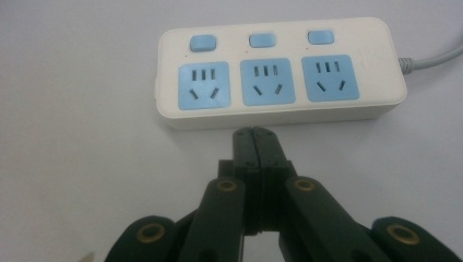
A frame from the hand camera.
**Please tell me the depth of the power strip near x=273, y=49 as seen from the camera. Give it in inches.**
Roughly 6.5 in

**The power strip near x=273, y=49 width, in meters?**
Roughly 0.073 m

